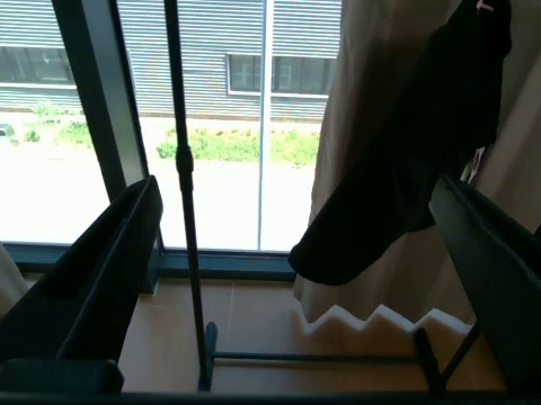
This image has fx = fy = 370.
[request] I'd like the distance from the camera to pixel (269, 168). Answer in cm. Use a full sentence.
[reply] In camera coordinates, pixel (269, 168) has a depth of 126.2 cm.
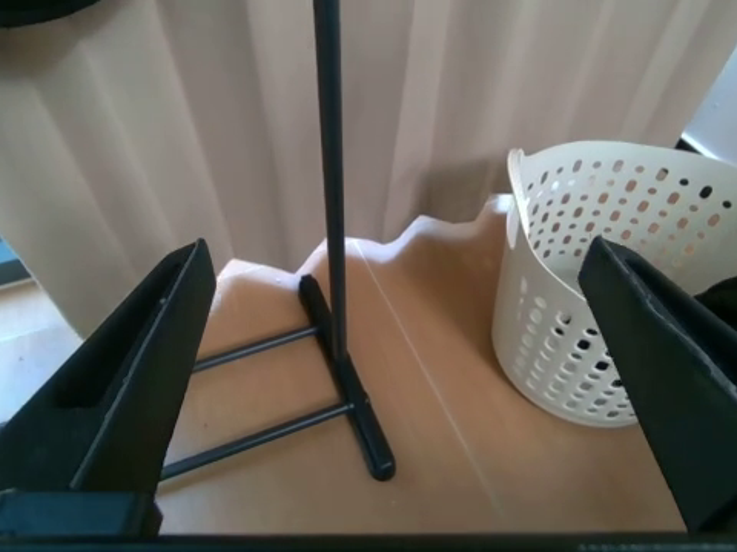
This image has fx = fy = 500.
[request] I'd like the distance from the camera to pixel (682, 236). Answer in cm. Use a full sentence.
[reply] In camera coordinates, pixel (682, 236) has a depth of 84.1 cm.
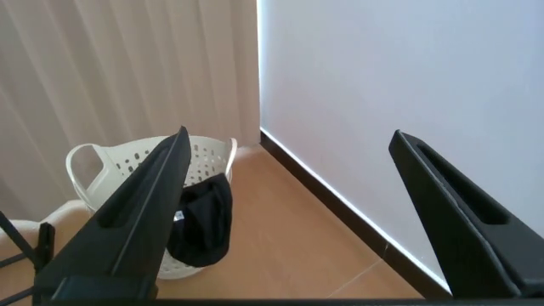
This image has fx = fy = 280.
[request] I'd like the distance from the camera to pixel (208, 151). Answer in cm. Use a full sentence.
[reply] In camera coordinates, pixel (208, 151) has a depth of 93.3 cm.
